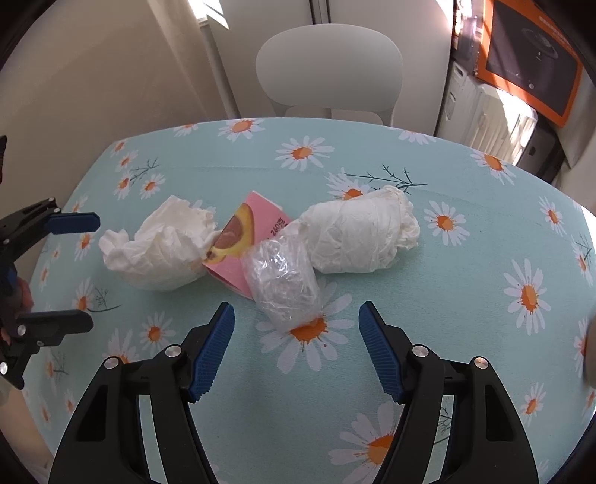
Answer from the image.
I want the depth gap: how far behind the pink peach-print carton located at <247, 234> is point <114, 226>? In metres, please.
0.072m
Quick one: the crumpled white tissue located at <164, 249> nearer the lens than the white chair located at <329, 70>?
yes
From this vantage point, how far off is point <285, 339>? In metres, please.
0.131m
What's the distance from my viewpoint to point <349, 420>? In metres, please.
0.101m
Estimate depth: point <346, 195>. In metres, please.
0.175m
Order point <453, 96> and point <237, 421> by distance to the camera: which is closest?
point <237, 421>
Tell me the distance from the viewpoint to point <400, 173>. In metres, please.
0.177m
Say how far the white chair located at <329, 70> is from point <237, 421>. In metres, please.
0.678m
